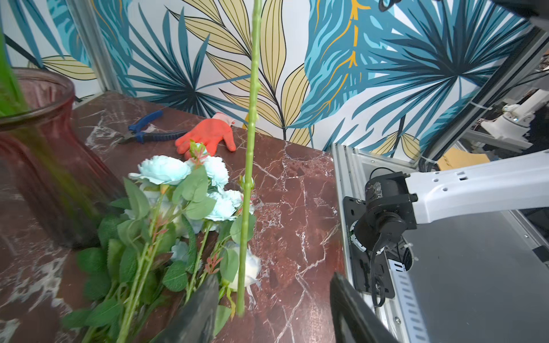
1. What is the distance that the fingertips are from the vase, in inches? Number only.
11.4
